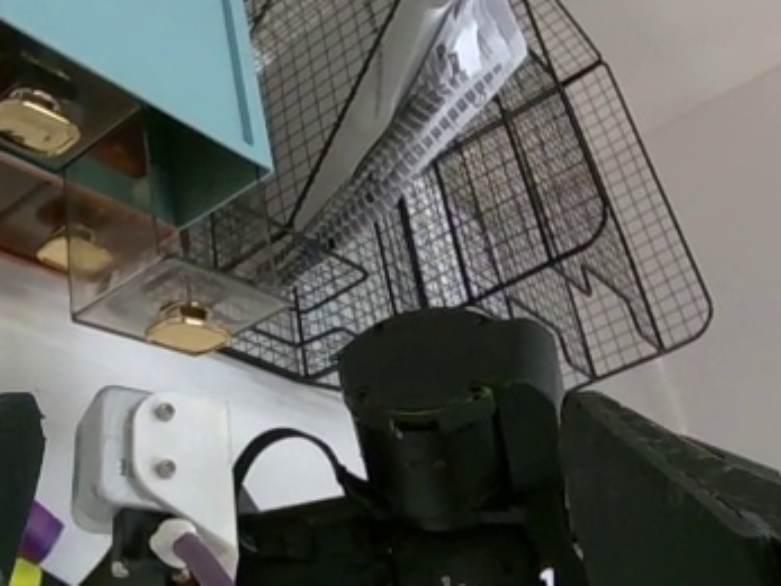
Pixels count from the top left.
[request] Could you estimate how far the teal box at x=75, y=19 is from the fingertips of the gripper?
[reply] 27.9 cm
